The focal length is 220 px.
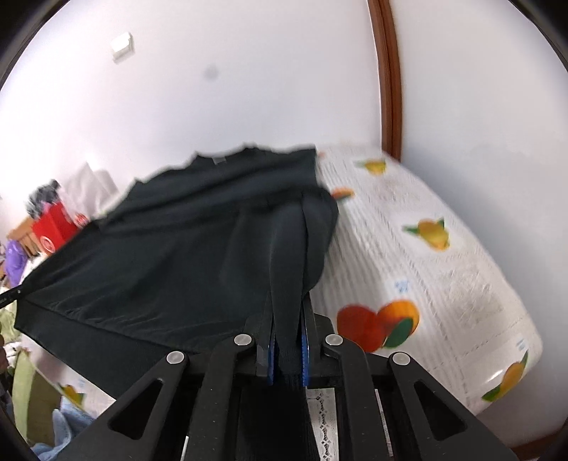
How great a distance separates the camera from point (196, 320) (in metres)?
0.164

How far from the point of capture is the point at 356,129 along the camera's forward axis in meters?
0.598

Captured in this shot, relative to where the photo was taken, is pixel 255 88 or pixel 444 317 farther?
pixel 255 88

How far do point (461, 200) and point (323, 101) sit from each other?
0.457 m

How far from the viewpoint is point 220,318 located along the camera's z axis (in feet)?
0.548

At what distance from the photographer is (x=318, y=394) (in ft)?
0.458

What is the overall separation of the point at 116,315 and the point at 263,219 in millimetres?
192

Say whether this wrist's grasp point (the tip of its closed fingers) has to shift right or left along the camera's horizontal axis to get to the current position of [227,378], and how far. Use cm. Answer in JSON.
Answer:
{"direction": "left", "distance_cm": 1.9}

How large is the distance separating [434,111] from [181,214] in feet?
1.800

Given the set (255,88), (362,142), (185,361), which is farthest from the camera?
(362,142)

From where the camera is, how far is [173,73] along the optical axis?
450 mm

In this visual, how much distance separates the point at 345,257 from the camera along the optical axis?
247 millimetres

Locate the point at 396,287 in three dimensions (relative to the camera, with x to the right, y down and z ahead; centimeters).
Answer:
(11.2, 4.6, 20.5)

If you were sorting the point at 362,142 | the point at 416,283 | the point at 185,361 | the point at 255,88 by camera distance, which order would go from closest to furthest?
the point at 185,361, the point at 416,283, the point at 255,88, the point at 362,142

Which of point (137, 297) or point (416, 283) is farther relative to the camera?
point (416, 283)

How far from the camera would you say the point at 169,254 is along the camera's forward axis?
22.1 centimetres

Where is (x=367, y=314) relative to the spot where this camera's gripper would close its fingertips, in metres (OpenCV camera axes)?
(0.073, 0.030, 0.059)

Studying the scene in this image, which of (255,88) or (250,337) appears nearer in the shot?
(250,337)

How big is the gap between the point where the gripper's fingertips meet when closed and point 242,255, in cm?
9.4

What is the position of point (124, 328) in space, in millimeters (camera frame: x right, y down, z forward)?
(-149, 79, 152)

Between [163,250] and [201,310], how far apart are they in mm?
103

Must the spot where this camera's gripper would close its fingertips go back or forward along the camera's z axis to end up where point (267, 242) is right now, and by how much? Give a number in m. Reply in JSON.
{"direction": "forward", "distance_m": 0.092}

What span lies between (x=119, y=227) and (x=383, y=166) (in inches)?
20.79

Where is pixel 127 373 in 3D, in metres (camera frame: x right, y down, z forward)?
(-0.135, 0.111, 0.126)

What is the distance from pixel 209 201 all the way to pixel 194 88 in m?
0.479

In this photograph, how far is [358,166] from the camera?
1.491 feet

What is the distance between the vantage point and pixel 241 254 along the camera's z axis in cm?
21.0
